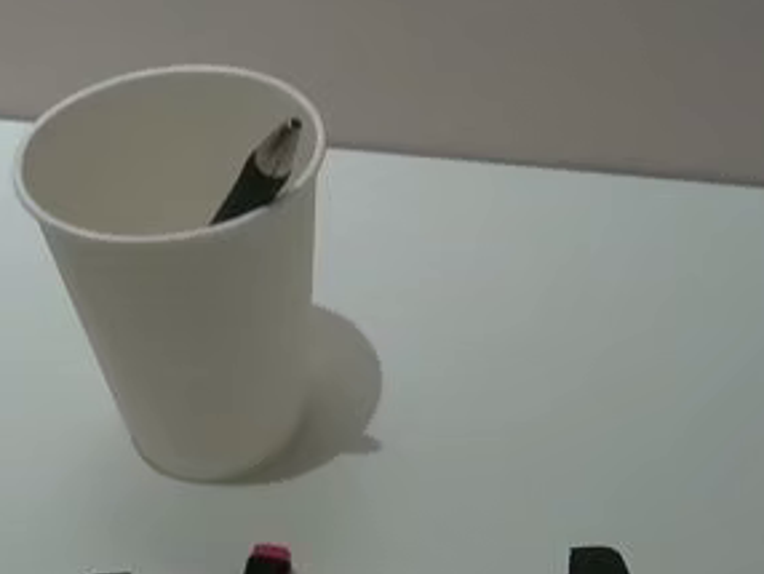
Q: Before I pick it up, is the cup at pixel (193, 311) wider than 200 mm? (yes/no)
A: no
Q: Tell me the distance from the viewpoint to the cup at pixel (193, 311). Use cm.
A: 27.9 cm
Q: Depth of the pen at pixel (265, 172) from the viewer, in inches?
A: 10.3 in
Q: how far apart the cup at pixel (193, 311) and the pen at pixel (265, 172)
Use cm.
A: 4.4 cm
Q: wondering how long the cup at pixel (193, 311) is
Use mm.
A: 124 mm
